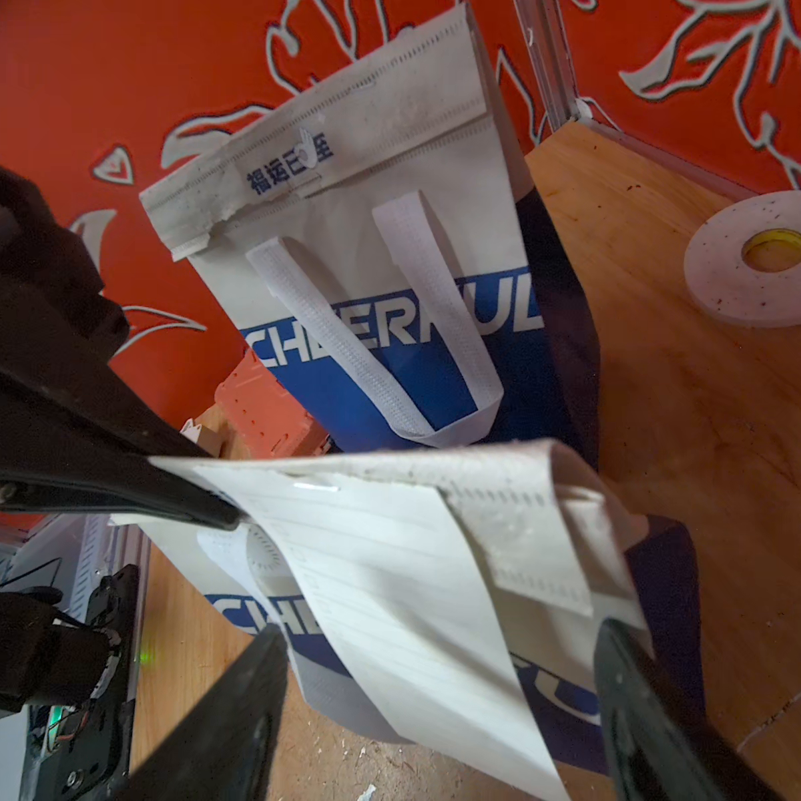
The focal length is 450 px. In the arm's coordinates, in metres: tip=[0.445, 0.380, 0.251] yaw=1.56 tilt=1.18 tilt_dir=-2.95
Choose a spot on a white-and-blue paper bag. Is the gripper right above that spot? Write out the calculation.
White-and-blue paper bag: pixel (440, 466)
Going straight down, the gripper lands at: (477, 660)
Error right in the picture ≈ 0.016 m (measured in the arm's xy plane; from this camera angle, the point appears left of the landing spot)
Error up in the picture ≈ 0.019 m
Picture right, in the arm's axes = (cos(yaw), sin(yaw)) = (cos(1.56), sin(1.56)) = (0.011, 1.000)
Picture up, in the arm's axes = (-sin(yaw), cos(yaw)) = (-1.000, 0.011)
Move = error right · picture right + error up · picture up = 0.016 · (0.011, 1.000) + 0.019 · (-1.000, 0.011) = (-0.019, 0.016) m
Target = tip + move = (0.445, 0.380) + (-0.019, 0.016) = (0.426, 0.396) m
Distance to move = √((-0.019)² + 0.016²) = 0.025 m
Lined up (within 0.02 m)? 0.025 ≥ 0.02, so no
